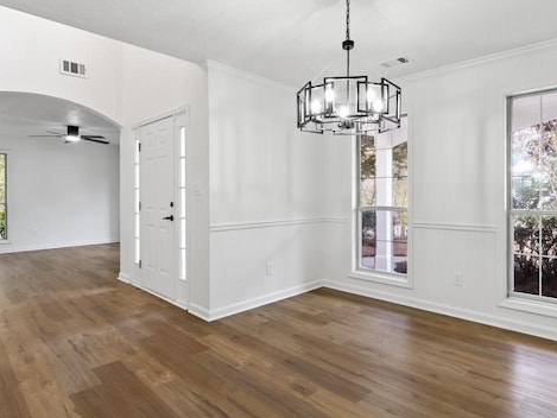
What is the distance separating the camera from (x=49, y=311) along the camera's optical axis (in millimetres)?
4051

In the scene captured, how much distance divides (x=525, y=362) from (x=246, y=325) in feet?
7.66

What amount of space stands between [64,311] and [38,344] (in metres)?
0.92

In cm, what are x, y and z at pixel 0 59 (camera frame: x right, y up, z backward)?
(-330, 178, -443)

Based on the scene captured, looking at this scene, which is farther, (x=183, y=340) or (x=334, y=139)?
(x=334, y=139)

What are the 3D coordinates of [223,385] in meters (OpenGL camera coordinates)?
(-0.35, -1.17, -2.42)

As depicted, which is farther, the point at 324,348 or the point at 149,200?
the point at 149,200

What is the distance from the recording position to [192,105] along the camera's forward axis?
12.7ft

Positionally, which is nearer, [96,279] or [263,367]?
[263,367]

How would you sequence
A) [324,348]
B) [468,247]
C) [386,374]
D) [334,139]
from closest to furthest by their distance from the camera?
1. [386,374]
2. [324,348]
3. [468,247]
4. [334,139]

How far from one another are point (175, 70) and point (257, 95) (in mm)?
990

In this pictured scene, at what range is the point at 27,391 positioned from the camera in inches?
95.3

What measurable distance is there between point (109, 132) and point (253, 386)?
280 inches

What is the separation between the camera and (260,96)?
4.12m

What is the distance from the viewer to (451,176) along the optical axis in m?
3.54

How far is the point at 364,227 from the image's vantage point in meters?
4.51

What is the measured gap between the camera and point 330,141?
4710 mm

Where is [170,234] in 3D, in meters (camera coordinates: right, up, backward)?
(-1.27, -0.30, -4.33)

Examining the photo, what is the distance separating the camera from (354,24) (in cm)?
272

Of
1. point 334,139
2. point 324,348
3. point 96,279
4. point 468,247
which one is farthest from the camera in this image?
point 96,279

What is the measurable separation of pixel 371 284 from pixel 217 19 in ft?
10.7

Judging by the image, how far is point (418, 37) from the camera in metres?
2.90

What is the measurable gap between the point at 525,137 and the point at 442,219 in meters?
1.09
